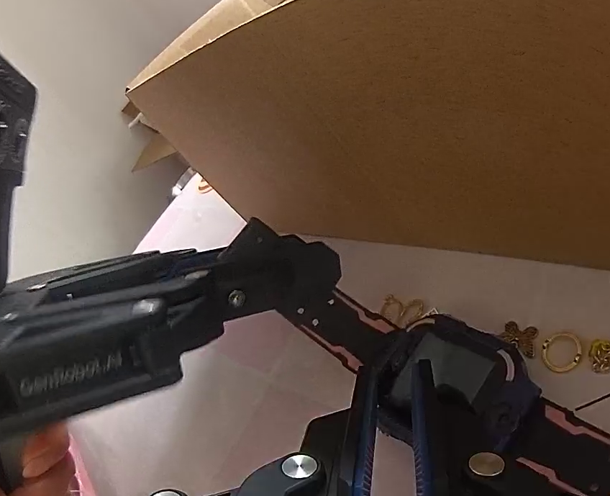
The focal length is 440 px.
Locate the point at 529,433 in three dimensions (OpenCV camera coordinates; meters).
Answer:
(0.060, 0.051, 0.103)

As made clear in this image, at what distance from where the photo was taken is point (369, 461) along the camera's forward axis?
0.083 m

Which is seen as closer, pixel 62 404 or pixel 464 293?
pixel 62 404

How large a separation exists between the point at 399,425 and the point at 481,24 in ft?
0.358

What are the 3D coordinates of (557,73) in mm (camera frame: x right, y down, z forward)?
(49, -37, 74)

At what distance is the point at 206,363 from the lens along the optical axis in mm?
220

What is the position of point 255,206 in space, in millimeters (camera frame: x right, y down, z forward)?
(-27, -22, 234)

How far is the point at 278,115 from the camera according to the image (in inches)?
5.72

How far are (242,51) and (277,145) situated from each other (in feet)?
0.154

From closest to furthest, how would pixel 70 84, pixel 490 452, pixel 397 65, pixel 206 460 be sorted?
pixel 490 452
pixel 397 65
pixel 206 460
pixel 70 84

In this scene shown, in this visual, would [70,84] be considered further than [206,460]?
Yes

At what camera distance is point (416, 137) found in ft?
0.390

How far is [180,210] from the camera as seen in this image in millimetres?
376

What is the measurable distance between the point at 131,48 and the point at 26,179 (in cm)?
51.5

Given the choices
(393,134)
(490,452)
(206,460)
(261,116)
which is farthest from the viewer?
(206,460)

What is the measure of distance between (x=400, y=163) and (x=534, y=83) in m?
0.057

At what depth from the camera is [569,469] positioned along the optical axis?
0.090m

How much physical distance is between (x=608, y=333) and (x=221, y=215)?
260 mm

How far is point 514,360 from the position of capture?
0.113 m

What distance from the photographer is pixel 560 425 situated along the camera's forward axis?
3.88 inches

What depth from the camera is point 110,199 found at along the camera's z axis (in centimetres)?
126.0

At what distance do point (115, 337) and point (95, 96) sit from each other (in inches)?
53.52

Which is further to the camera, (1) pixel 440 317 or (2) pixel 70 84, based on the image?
(2) pixel 70 84
